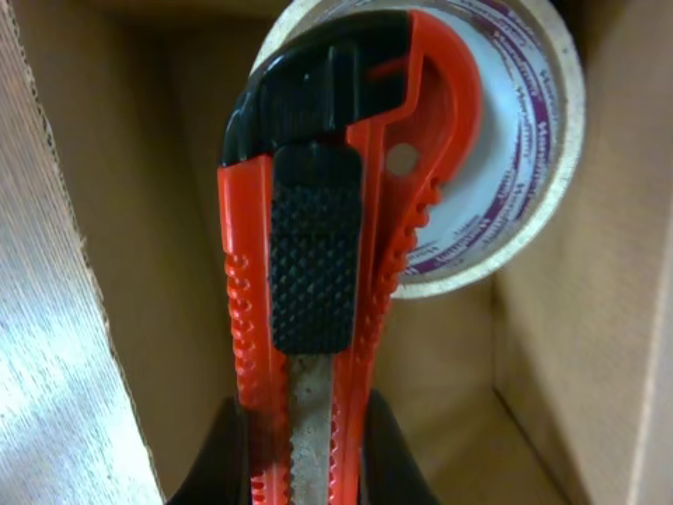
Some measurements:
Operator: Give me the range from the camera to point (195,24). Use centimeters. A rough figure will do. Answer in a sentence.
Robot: Relative to the camera, point (195,24) sits at a depth of 17 centimeters.
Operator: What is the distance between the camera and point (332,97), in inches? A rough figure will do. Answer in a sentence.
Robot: Point (332,97) lies at roughly 3 inches from the camera.
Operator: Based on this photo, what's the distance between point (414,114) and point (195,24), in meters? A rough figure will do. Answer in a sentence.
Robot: The distance from point (414,114) to point (195,24) is 0.13 meters.
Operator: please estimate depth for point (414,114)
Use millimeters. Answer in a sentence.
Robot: The z-distance from the camera to point (414,114) is 72 millimeters.
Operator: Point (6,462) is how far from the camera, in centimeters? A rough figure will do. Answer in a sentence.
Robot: The camera sees point (6,462) at a depth of 24 centimeters.
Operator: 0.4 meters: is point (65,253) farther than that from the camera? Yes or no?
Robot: No
